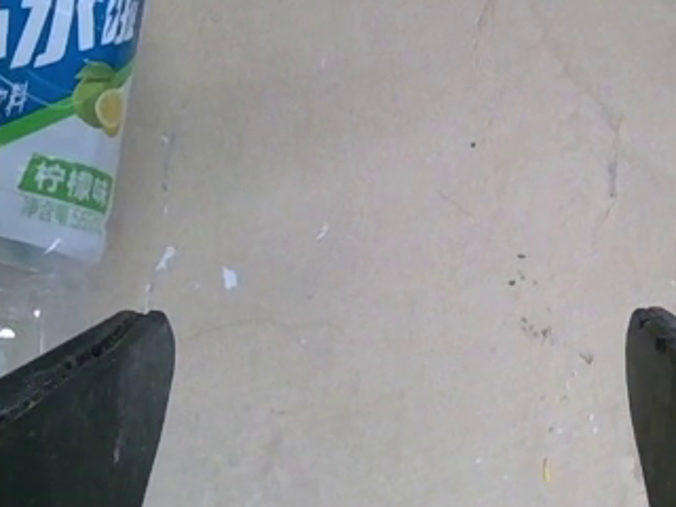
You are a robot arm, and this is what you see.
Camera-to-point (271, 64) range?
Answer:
30.5cm
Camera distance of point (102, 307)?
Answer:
27.6cm
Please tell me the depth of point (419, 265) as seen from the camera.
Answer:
33.6cm
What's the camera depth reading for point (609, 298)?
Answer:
39.0cm
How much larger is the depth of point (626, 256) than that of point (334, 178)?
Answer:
8.0cm
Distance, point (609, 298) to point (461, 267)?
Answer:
8.5cm
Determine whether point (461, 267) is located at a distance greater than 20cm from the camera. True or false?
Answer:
true
